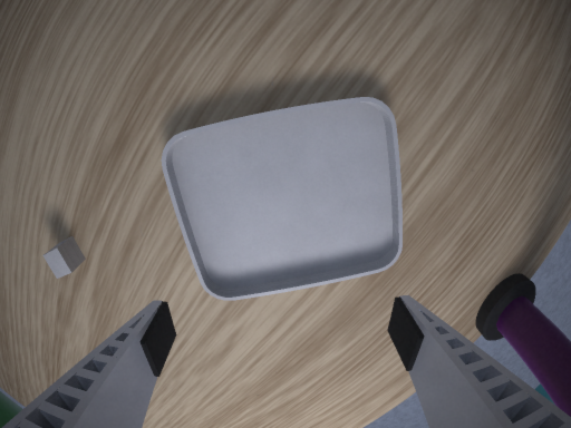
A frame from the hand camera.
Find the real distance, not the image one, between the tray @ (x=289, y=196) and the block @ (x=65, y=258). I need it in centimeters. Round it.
20 cm

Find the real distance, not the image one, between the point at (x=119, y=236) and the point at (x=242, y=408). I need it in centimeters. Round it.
26 cm

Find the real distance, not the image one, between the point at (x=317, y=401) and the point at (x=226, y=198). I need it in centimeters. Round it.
28 cm

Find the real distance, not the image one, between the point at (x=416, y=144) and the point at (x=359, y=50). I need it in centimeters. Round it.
8 cm

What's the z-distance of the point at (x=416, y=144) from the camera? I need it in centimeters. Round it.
19 cm

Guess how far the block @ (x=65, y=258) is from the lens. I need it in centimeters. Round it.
18 cm

